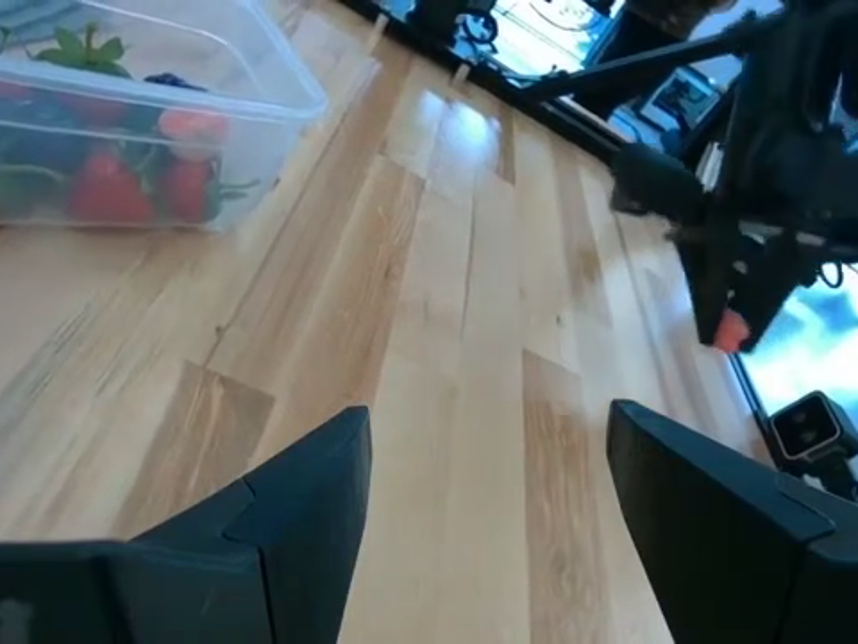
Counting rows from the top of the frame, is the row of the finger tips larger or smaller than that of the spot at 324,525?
smaller
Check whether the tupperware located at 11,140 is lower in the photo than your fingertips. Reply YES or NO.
NO
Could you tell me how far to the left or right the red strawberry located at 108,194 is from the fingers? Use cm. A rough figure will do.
15 left
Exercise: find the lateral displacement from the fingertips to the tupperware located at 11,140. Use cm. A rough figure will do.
16 left
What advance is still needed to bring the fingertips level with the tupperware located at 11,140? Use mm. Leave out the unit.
116
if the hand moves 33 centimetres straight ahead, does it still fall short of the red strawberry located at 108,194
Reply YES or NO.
NO
